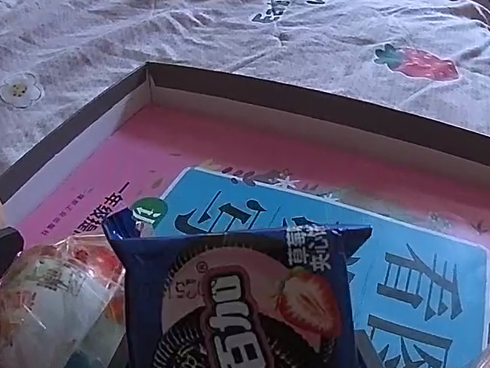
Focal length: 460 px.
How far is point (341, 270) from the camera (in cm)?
9.9
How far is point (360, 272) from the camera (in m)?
0.198
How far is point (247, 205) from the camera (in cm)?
22.9
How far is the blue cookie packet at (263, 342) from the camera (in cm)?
10.0
